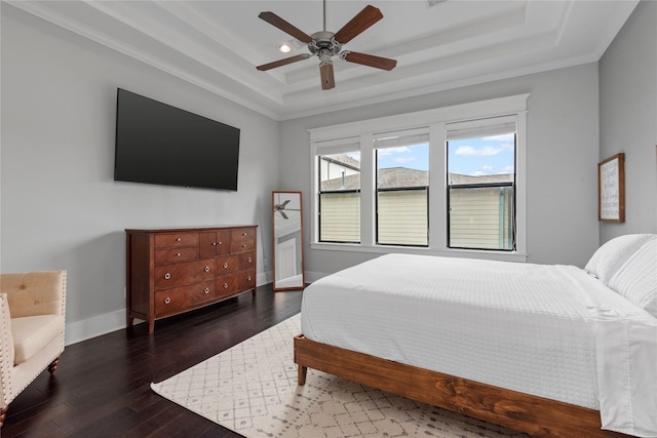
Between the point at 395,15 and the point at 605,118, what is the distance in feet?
7.84

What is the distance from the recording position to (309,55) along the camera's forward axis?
262cm

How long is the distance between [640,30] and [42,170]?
499 centimetres

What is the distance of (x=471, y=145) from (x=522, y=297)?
289 centimetres

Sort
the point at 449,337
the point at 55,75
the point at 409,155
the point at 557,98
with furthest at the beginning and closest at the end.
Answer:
1. the point at 409,155
2. the point at 557,98
3. the point at 55,75
4. the point at 449,337

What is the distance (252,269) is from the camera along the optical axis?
13.8 ft

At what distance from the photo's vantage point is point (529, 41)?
3271mm

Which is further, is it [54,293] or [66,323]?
[66,323]

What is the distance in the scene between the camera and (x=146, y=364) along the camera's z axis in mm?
2377

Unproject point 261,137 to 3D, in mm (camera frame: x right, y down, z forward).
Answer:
(-1104, -1332, 5051)

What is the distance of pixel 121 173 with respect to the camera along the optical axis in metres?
3.12

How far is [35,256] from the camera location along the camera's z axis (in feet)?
8.43

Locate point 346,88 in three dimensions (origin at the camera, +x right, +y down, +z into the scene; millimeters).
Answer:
(254, -1847, 4355)

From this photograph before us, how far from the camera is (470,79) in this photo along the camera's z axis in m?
3.89

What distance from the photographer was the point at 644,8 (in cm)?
233

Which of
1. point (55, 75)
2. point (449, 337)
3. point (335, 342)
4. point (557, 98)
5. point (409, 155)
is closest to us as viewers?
point (449, 337)

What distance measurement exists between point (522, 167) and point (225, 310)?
13.0 feet

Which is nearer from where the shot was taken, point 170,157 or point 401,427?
point 401,427

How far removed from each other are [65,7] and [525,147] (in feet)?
15.5

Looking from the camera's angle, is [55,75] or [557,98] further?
[557,98]

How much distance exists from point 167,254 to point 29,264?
3.35ft

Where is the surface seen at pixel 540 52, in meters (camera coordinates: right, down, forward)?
(2.26, -1.77, 3.28)

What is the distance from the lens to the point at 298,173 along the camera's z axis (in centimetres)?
530
